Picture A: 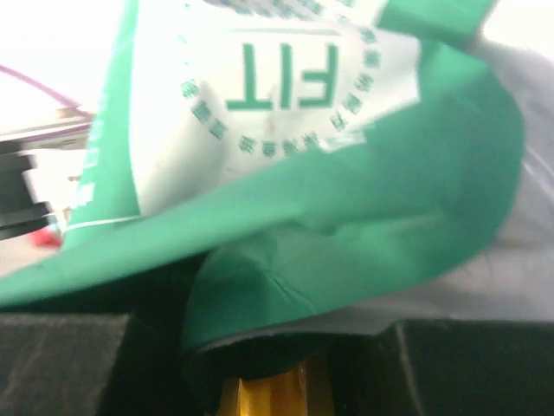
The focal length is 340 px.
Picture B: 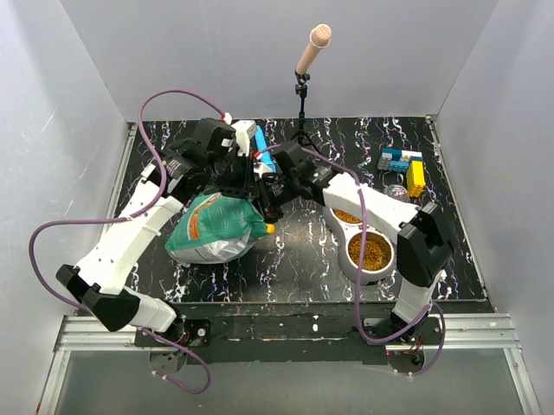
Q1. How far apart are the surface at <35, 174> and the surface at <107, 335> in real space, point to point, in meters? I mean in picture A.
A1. 0.381

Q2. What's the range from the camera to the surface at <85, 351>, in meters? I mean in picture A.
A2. 0.032

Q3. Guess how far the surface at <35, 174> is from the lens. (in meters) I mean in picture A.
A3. 0.336

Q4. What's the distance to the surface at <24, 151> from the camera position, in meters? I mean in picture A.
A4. 0.331

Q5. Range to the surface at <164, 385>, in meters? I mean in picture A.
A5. 0.046

